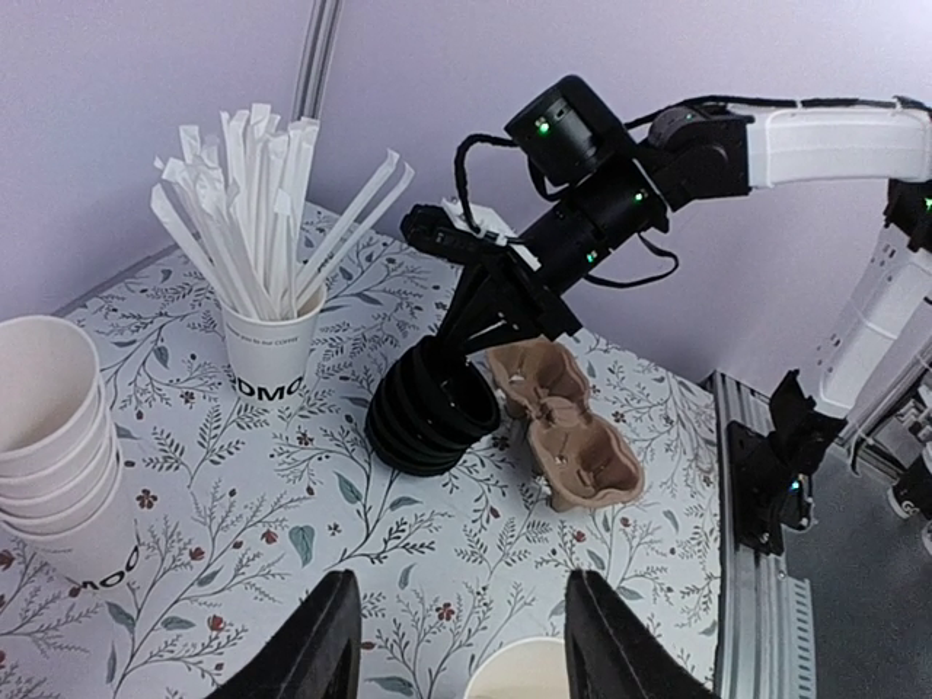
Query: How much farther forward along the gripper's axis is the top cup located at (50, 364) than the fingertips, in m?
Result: 0.111 meters
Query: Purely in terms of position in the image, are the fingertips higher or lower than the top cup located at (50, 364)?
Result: lower
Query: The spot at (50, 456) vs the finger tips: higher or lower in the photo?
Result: higher
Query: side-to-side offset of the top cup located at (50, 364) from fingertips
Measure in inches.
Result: left by 8.5 inches
